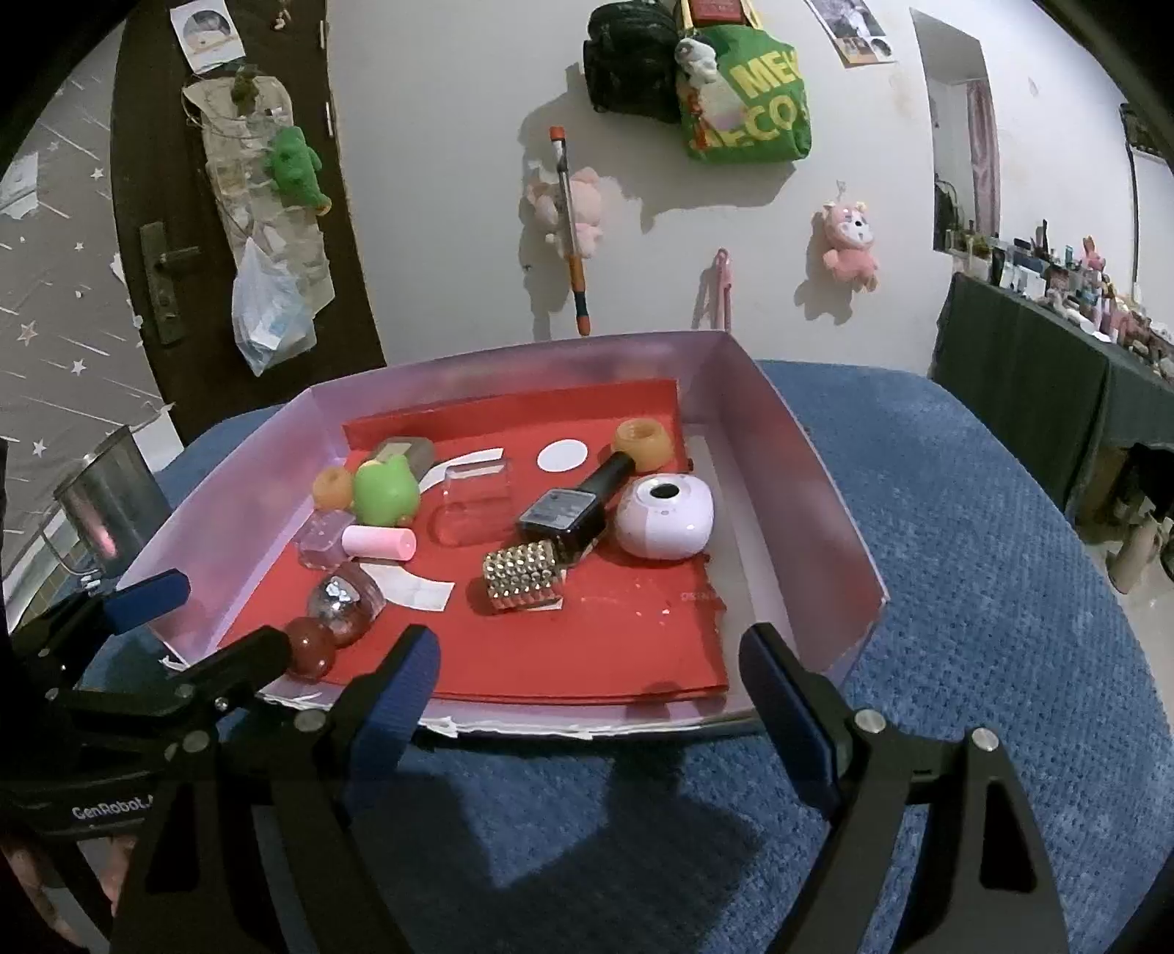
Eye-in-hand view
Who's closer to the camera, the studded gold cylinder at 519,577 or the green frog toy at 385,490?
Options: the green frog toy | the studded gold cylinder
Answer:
the studded gold cylinder
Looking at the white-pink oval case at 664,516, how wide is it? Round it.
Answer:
0.04 m
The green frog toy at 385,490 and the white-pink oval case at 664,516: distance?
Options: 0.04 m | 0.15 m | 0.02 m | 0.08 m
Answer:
0.15 m
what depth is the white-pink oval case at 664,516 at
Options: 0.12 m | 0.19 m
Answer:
0.19 m
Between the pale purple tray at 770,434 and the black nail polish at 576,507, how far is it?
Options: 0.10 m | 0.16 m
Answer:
0.10 m
